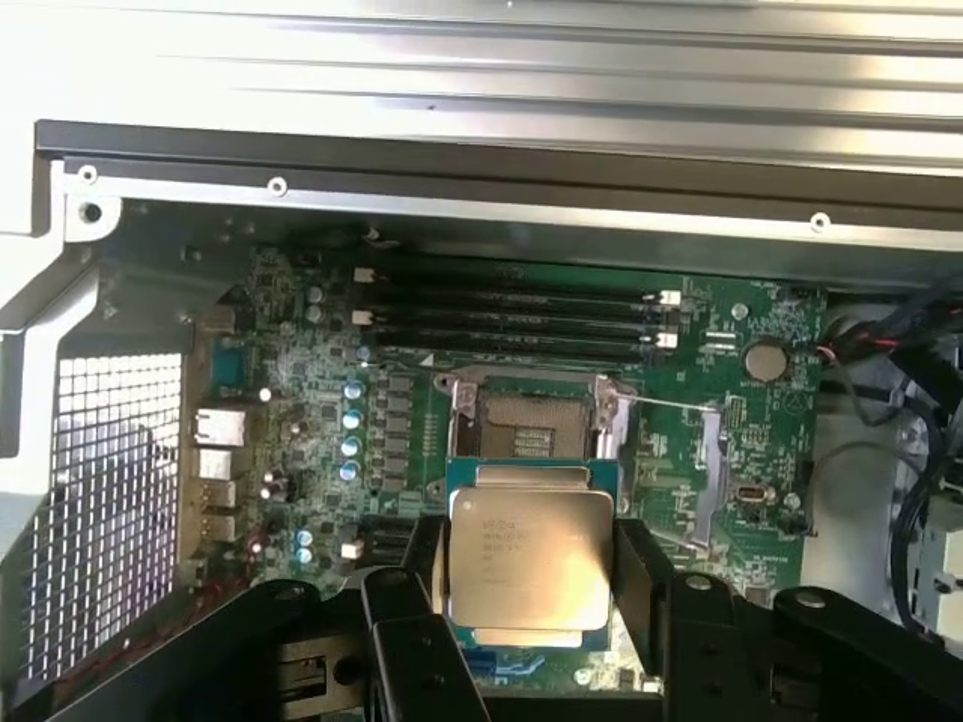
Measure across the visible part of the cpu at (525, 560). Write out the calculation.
Physical span ≈ 4.5 cm
Endpoints: (522, 648), (529, 460)
Span in the image = √((529 - 522)² + (648 - 460)²) = 188 px
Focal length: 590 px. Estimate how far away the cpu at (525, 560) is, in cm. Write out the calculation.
Depth = focal length · physical span / span in the image = 590 · 4.5 / 188 = 14.1 cm
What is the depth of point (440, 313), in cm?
30.2
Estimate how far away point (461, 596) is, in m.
0.142
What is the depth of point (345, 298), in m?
0.305
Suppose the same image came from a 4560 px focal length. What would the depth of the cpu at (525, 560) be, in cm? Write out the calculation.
Depth = focal length · physical span / span in the image = 4560 · 4.5 / 188 = 109.1 cm
